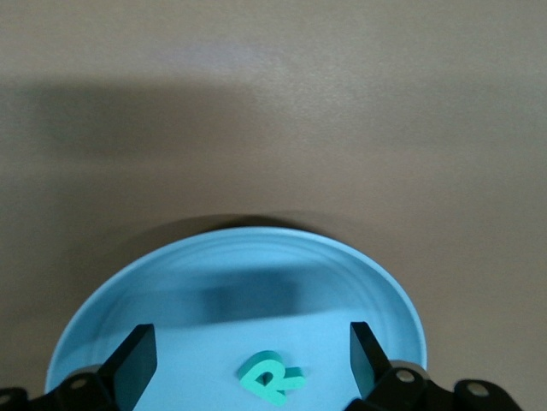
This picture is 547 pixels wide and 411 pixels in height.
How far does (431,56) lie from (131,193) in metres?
0.158

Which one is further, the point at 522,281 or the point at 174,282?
the point at 522,281

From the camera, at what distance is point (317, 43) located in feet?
0.488

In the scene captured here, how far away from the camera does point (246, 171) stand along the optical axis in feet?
0.527

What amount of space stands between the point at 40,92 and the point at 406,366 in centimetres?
17.7

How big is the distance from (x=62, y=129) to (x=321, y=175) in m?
0.120

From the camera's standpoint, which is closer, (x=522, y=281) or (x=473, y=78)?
(x=473, y=78)

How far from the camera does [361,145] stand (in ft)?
0.543

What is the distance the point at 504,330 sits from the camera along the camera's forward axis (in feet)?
0.712

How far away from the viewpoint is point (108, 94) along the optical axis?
14.2 cm

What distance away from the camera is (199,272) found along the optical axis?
0.546 ft

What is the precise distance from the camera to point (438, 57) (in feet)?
0.520

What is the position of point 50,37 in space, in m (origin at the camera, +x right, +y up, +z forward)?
(-0.091, 0.069, 0.133)

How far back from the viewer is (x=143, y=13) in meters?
0.135

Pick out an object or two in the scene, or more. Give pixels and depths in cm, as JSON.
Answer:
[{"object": "round light-blue plastic plate", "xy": [170, 291], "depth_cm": 16.7}]

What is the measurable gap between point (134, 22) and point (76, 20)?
0.022 m

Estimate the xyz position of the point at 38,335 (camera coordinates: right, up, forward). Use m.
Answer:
(-0.122, -0.066, 0.169)

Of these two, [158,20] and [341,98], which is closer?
[158,20]
